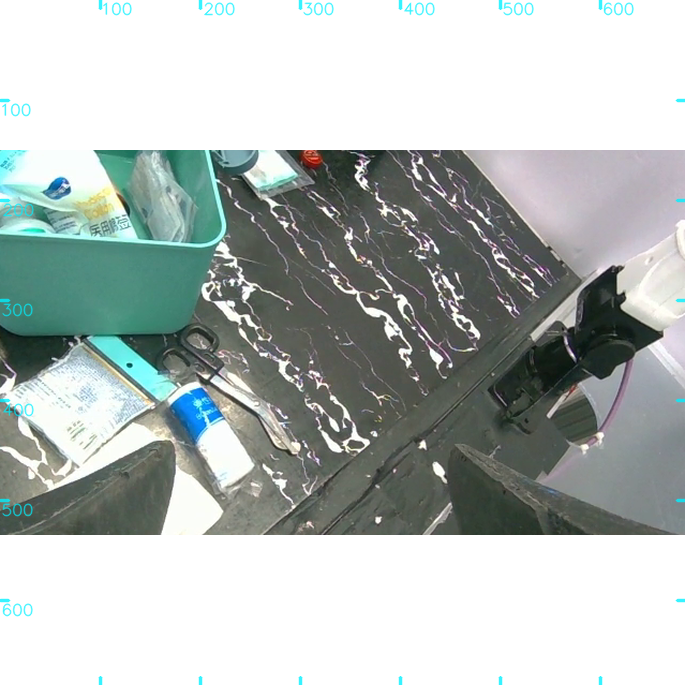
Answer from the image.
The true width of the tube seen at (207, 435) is 31 millimetres.
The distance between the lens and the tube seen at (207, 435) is 355 millimetres.
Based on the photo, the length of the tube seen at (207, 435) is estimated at 83 millimetres.
